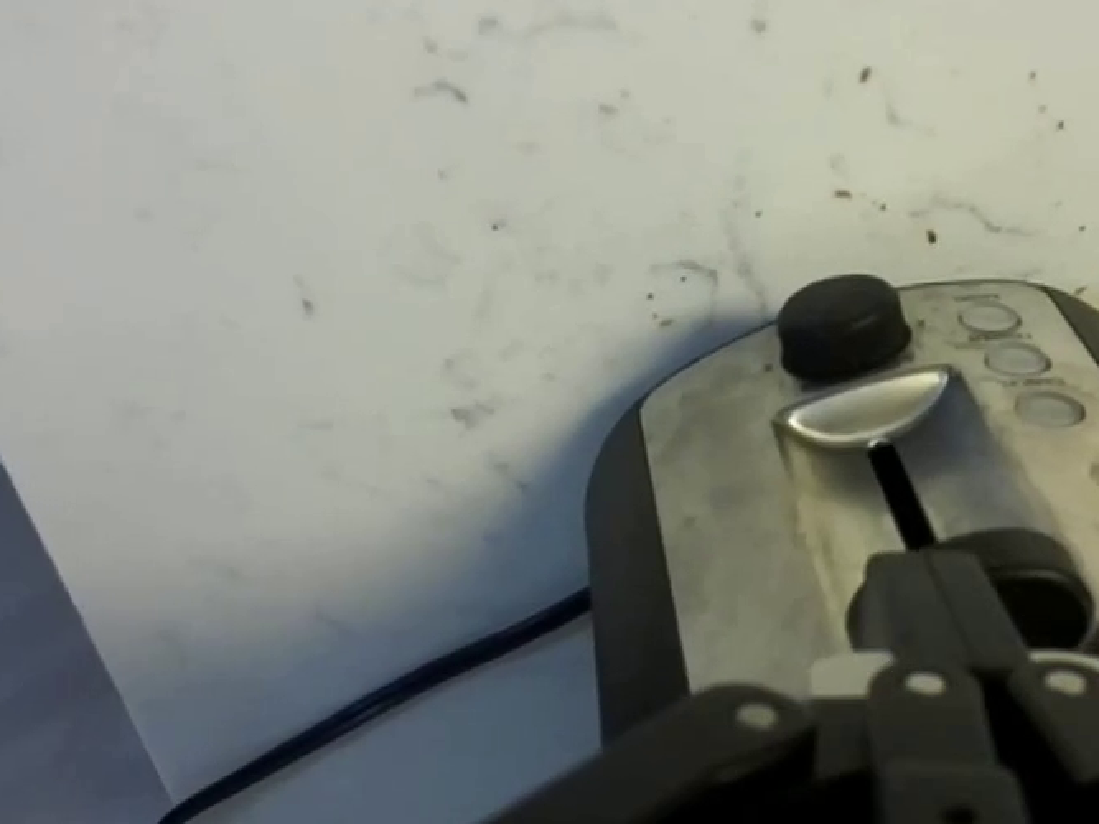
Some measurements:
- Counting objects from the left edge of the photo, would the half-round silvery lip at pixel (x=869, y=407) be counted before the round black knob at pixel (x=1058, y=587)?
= yes
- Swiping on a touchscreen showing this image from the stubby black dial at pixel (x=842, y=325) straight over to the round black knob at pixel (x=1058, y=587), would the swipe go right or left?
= right
